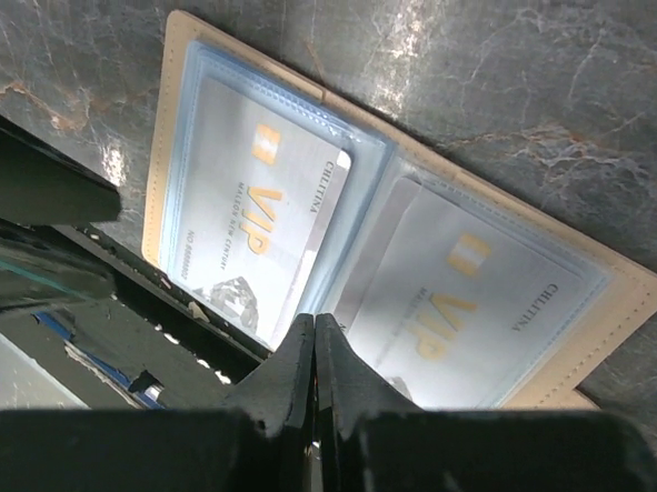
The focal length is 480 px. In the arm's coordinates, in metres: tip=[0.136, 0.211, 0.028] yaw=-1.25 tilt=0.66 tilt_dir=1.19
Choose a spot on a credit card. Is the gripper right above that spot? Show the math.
Credit card: pixel (265, 171)
Where the gripper would land: (335, 305)
Error right in the picture ≈ -0.024 m
Error up in the picture ≈ 0.042 m
Picture right, in the arm's axes = (cos(yaw), sin(yaw)) = (cos(-1.25), sin(-1.25)) = (0.315, -0.949)
Picture up, in the arm's axes = (-sin(yaw), cos(yaw)) = (0.949, 0.315)
Move = error right · picture right + error up · picture up = -0.024 · (0.315, -0.949) + 0.042 · (0.949, 0.315) = (0.032, 0.036) m
Target = tip + move = (0.136, 0.211) + (0.032, 0.036) = (0.168, 0.247) m
Distance to move = √(0.032² + 0.036²) = 0.048 m
Lined up (within 0.02 m)? 0.048 ≥ 0.02, so no
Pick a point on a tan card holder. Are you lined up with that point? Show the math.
Tan card holder: pixel (631, 299)
Where the gripper would land: (335, 305)
Error right in the picture ≈ 0.079 m
Error up in the picture ≈ 0.023 m
Picture right, in the arm's axes = (cos(yaw), sin(yaw)) = (cos(-1.25), sin(-1.25)) = (0.315, -0.949)
Picture up, in the arm's axes = (-sin(yaw), cos(yaw)) = (0.949, 0.315)
Move = error right · picture right + error up · picture up = 0.079 · (0.315, -0.949) + 0.023 · (0.949, 0.315) = (0.047, -0.068) m
Target = tip + move = (0.136, 0.211) + (0.047, -0.068) = (0.183, 0.143) m
Distance to move = √(0.047² + (-0.068)²) = 0.083 m
Lined up (within 0.02 m)? 0.083 ≥ 0.02, so no
